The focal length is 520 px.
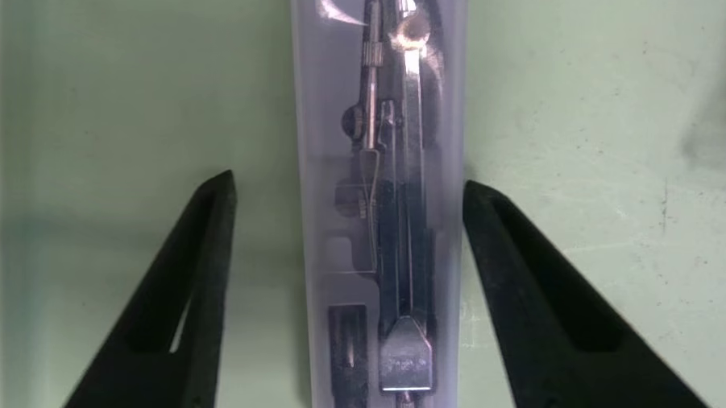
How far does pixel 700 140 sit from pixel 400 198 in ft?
0.244

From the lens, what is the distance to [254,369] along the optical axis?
0.136 m

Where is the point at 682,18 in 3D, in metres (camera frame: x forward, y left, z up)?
(0.126, -0.072, 0.042)

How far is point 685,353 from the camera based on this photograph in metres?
0.149

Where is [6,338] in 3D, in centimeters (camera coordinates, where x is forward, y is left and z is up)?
(12.8, 9.6, -3.6)

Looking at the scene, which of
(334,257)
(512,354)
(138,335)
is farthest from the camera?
(334,257)

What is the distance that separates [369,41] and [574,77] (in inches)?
1.94

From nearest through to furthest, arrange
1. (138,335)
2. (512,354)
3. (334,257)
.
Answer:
(138,335), (512,354), (334,257)

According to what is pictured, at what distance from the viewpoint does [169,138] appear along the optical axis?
119mm

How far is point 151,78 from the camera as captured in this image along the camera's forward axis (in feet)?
0.378

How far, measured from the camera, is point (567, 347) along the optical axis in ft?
0.290

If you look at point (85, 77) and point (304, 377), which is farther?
point (304, 377)

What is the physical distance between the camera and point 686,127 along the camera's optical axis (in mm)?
133

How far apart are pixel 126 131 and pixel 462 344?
0.101 m

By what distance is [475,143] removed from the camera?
0.419 ft

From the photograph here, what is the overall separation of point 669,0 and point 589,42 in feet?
0.063

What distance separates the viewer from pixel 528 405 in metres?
0.098

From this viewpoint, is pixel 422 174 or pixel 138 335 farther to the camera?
pixel 422 174

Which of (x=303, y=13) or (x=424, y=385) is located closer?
(x=303, y=13)

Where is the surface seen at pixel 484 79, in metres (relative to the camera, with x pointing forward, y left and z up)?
(0.124, -0.028, 0.029)

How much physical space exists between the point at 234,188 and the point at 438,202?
49 millimetres

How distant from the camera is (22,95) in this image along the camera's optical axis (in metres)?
0.114

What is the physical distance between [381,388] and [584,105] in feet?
0.279
